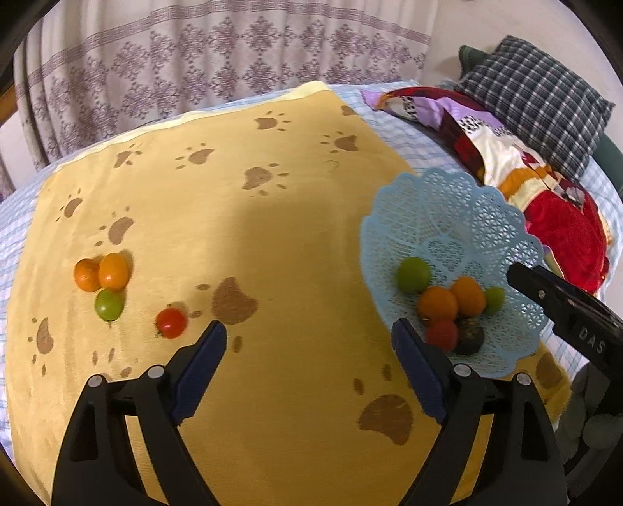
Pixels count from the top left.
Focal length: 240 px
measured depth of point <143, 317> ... 17.6 cm
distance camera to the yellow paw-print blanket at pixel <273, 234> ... 23.7 cm
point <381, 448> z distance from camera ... 12.9 cm
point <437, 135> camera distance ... 41.5 cm
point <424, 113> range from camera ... 37.3 cm
